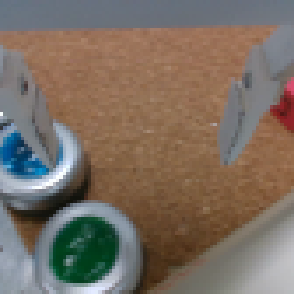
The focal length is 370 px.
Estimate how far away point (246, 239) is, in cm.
26.0
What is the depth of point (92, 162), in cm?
30.1
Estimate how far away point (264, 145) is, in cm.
30.6
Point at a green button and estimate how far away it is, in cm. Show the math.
Location: (85, 250)
Edge pixels: (54, 250), (117, 250)
Size in pixels = 117 - 54 = 63 px
True size ≈ 3.8 cm
Depth = focal length · true size / size in pixels = 370 · 3.8 / 63 = 22.3 cm
